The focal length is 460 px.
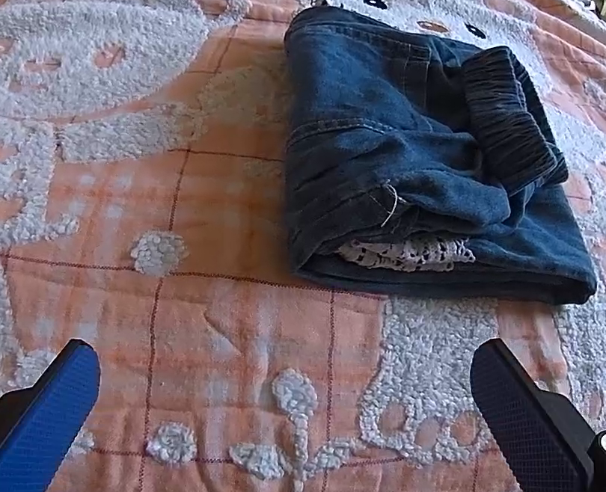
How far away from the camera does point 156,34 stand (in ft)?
0.99

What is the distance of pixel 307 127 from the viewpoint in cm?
20.8

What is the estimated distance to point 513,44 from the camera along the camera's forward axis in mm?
443

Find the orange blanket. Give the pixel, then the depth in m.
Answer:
(149, 207), 0.209 m

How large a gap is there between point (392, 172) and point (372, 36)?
0.420ft

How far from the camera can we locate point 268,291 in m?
0.20

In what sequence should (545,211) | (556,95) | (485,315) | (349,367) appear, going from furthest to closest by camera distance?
(556,95) → (545,211) → (485,315) → (349,367)

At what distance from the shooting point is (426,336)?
0.693 ft

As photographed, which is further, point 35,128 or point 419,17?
point 419,17

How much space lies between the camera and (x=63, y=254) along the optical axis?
18.7 cm

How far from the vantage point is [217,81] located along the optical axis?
27.9 cm

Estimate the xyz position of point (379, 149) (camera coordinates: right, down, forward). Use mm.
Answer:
(32, -41, 190)

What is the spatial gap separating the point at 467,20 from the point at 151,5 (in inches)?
13.12

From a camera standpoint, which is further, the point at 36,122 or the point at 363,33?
the point at 363,33

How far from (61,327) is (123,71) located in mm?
181

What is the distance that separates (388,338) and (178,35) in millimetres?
255

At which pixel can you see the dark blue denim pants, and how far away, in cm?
(422, 173), 17.6 cm

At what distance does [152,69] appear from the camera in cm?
27.8

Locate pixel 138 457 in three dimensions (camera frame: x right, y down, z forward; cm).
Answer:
(-6.3, 8.4, 15.9)
